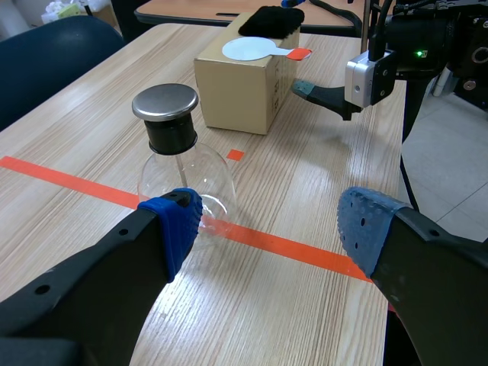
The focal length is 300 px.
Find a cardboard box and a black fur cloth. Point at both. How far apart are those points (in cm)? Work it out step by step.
Cardboard box: at (242, 93), depth ≈ 39.3 cm
Black fur cloth: at (273, 22), depth ≈ 41.9 cm
Difference across the image ≈ 11.8 cm
Depth difference = 41.9 − 39.3 = 2.6 cm
Distance = √(difference across the image² + depth difference²) = √(11.8² + 2.6²) = 12.1 cm
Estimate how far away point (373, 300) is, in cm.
26.6
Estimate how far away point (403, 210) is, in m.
0.100
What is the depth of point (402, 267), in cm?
9.6
